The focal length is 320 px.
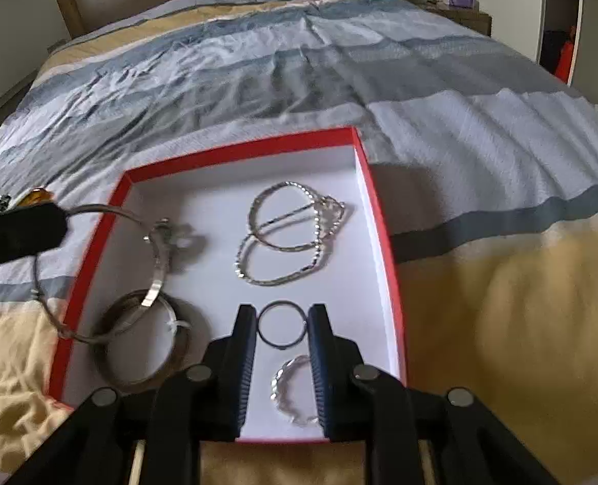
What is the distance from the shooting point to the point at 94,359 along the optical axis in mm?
175

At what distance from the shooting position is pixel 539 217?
183 millimetres

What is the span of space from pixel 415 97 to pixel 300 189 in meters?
0.191

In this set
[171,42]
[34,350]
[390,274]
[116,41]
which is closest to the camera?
[390,274]

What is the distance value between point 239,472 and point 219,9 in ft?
4.698

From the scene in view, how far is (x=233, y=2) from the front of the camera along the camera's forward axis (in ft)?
3.416

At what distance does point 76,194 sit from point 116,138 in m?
0.115

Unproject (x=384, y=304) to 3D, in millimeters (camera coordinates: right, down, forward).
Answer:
(49, 35, 173)

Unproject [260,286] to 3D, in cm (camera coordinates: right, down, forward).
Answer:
(-2.5, 2.8, 20.0)

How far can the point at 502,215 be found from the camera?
0.192 metres

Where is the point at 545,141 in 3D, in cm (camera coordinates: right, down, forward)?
(24.8, -9.6, 23.0)

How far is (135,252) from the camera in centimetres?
23.3

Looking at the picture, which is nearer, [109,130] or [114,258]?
[114,258]

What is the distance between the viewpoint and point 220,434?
0.216ft

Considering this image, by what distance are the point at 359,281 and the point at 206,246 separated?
113 millimetres

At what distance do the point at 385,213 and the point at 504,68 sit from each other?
0.369 metres

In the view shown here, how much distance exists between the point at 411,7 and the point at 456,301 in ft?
3.131

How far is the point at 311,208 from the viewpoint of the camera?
9.12 inches

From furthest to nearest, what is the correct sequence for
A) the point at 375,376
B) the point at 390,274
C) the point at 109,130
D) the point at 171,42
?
the point at 171,42 > the point at 109,130 > the point at 390,274 > the point at 375,376

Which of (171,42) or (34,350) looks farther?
(171,42)

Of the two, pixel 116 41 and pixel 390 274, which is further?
pixel 116 41

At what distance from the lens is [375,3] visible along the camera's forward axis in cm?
77.0

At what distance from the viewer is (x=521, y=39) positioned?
3.050 ft
